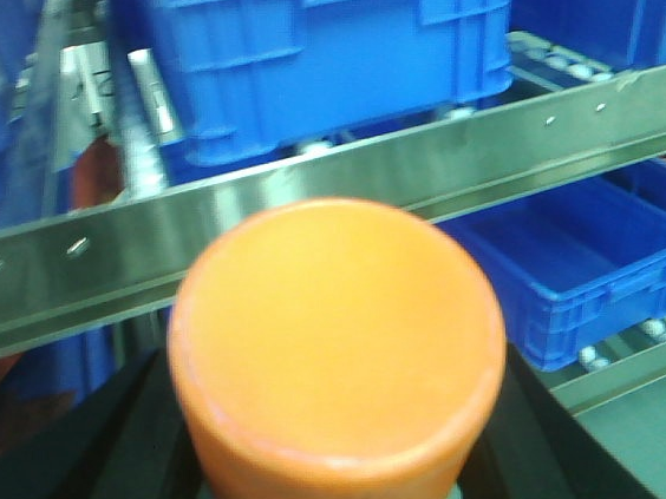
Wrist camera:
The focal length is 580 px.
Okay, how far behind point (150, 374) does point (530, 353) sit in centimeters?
88.7 centimetres
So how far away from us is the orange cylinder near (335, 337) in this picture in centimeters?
8.3 centimetres
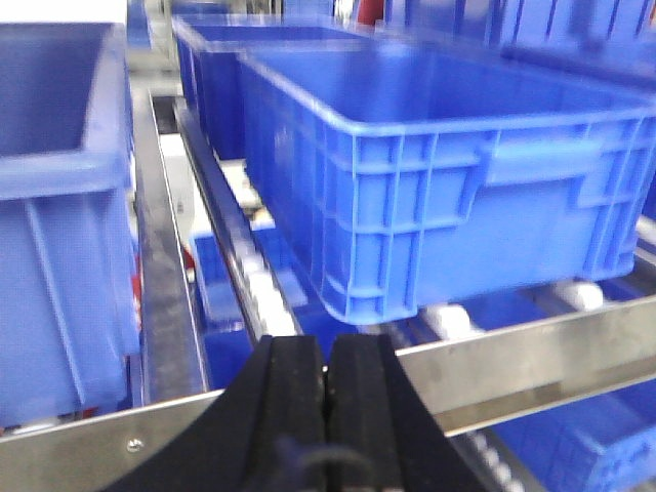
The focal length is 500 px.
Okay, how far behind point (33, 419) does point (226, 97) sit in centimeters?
40.2 centimetres
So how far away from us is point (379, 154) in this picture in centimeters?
36.3 centimetres
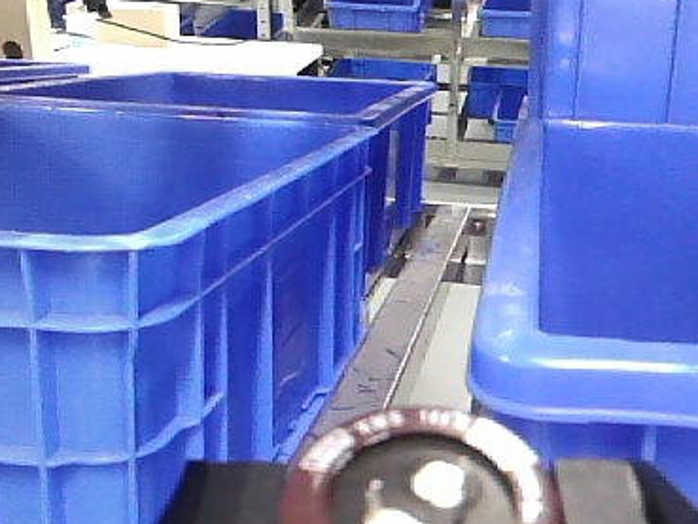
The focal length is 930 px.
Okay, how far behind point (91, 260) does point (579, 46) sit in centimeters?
33.5 centimetres
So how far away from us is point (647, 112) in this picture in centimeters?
64.2 centimetres
